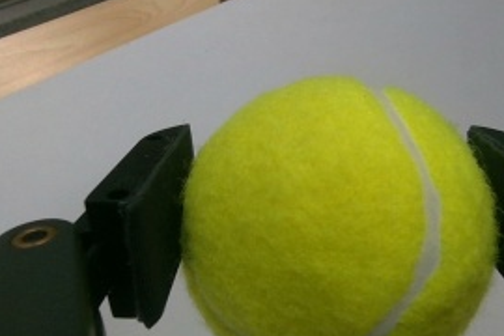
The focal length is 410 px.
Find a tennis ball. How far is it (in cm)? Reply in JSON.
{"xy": [338, 236], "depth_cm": 7.2}
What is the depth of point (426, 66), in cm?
37.1
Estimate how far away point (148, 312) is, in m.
0.082
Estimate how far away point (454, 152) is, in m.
0.083
